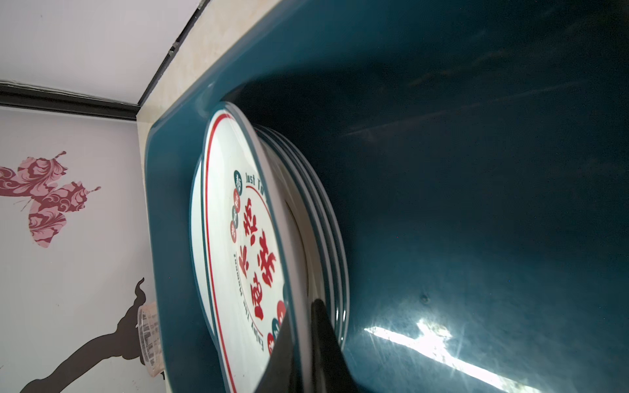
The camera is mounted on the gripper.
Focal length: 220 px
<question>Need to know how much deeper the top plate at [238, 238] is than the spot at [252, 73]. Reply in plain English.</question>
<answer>Estimated 0.069 meters.</answer>
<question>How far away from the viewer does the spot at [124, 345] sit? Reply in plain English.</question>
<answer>Approximately 0.531 meters.</answer>
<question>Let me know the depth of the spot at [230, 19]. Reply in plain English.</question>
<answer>0.230 meters or so.</answer>
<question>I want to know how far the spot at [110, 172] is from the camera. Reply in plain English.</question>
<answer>It's 0.540 meters away.</answer>
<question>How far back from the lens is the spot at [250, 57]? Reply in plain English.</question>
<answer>I'd say 0.098 meters.</answer>
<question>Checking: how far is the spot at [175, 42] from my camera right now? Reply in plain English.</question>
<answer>0.373 meters.</answer>
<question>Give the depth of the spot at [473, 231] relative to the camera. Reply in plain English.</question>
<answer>About 0.101 meters.</answer>
